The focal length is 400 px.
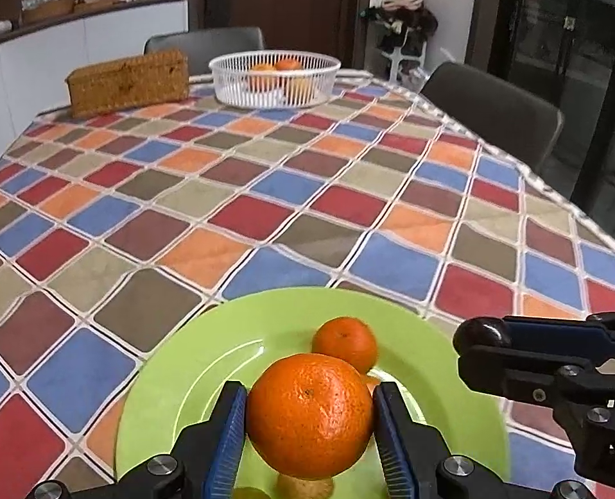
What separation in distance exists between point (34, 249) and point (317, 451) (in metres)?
0.384

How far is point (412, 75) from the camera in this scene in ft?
6.280

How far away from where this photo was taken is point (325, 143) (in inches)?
22.00

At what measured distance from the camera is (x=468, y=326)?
14.4 cm

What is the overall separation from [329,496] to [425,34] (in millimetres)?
2143

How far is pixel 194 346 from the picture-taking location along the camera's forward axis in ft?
0.777

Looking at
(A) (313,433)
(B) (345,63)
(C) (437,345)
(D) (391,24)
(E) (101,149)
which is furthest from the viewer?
(B) (345,63)

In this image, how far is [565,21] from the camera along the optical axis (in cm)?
115.0

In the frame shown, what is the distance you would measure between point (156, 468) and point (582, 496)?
0.296 feet

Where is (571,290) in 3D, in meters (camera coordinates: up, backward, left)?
(-0.034, -0.329, -0.262)

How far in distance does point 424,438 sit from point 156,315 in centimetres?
24.2

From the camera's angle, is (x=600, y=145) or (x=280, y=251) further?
(x=600, y=145)

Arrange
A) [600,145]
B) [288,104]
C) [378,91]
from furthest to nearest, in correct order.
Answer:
[600,145] > [378,91] > [288,104]

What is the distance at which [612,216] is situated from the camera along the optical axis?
112.8cm

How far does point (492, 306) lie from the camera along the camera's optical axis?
30.4 centimetres

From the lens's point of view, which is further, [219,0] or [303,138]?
[219,0]

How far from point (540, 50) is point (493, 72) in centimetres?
29.3

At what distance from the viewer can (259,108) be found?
68.6 cm

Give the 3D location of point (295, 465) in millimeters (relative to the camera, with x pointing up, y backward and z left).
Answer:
(-59, -97, 3)

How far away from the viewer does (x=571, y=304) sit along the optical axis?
12.25 inches

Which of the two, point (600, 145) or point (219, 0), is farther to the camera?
point (219, 0)

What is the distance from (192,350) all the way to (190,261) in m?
0.115

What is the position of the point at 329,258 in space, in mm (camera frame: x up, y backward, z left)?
(-8, -343, -19)
